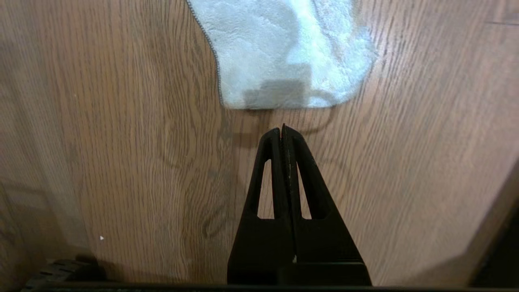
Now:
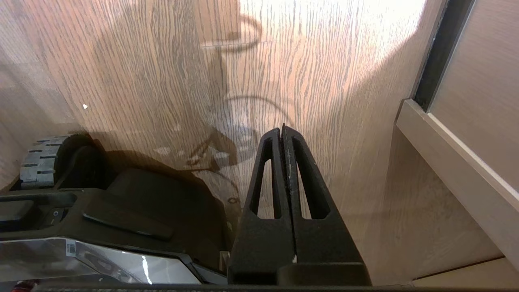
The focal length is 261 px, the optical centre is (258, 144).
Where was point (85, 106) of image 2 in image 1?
[101, 238]
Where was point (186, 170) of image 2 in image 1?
out of view
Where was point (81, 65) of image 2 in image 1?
[110, 206]
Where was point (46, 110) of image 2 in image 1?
[64, 232]
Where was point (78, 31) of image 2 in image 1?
[118, 181]
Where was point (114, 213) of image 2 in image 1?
out of view
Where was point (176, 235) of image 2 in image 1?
out of view
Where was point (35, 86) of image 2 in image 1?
[62, 212]
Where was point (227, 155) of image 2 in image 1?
out of view
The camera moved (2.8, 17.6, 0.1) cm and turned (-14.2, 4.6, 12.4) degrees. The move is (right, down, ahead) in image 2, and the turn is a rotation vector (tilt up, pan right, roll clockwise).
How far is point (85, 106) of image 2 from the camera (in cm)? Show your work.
In image 1: (101, 238)
Lens distortion: small
Without the rotation = (101, 238) rotated by (14.2, -4.6, -12.4) degrees = (101, 205)
Parallax in y = 205 - 106 = 99 px
Pixels from centre = 205 - 144 = 61 px
Depth = (focal length * move down - pixels from centre * move ahead) / parallax = (261 * 17.6 - 61 * 0.1) / 99 = (4593.6 - 6.1) / 99 = 4587.5 / 99 = 46.3 cm
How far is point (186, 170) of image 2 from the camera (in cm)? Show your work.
In image 1: out of view, so can't triangulate
Depth by eye ≈ 55.9 cm
